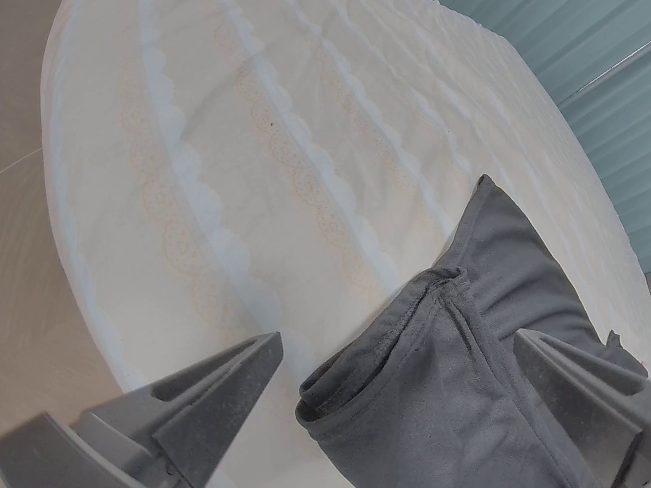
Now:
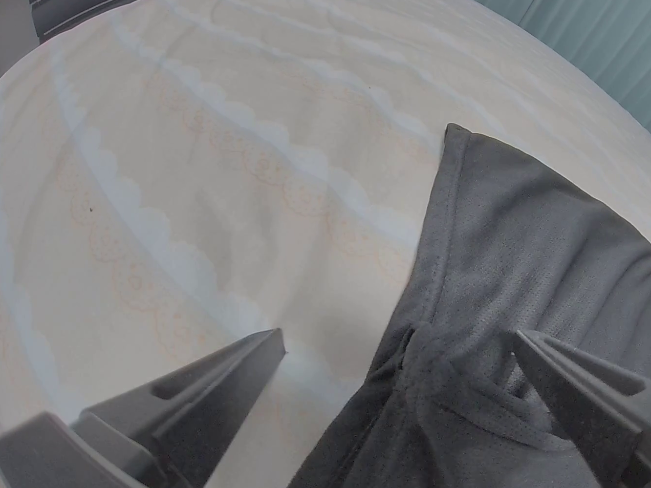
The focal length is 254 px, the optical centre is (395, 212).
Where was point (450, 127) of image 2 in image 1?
[484, 176]
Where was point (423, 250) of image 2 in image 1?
[454, 238]
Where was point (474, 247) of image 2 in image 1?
[478, 249]
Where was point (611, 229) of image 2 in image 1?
[557, 283]
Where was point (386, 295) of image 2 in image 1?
[431, 252]
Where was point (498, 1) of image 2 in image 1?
[549, 77]
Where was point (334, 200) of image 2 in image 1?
[418, 191]
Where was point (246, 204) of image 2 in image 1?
[375, 172]
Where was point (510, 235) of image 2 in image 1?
[498, 252]
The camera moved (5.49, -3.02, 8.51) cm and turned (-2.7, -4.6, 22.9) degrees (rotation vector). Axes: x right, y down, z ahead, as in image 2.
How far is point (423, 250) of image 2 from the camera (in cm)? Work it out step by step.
Same point in image 1: (454, 238)
Lens distortion: small
Corrected for the turn = (454, 238) rotated by (2.7, 4.6, -22.9) degrees = (479, 197)
Parallax in x = 479 - 423 = 56 px
Pixels from centre = 479 - 395 = 84 px
Depth = (focal length * move right - pixels from centre * move ahead) / parallax = (254 * 5.49 - 84 * 8.51) / 56 = (1394.46 - 714.84) / 56 = 679.62 / 56 = 12.1 cm
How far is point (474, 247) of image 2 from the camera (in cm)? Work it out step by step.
Same point in image 1: (478, 249)
Lens distortion: small
Corrected for the turn = (478, 249) rotated by (2.7, 4.6, -22.9) degrees = (506, 198)
Parallax in y = 198 - 247 = -49 px
Pixels from centre = 198 - 212 = -14 px
Depth = (focal length * move down - pixels from centre * move ahead) / parallax = (254 * (-3.02) - (-14) * 8.51) / (-49) = (-767.08 - (-119.14)) / (-49) = -647.94 / (-49) = 13.2 cm
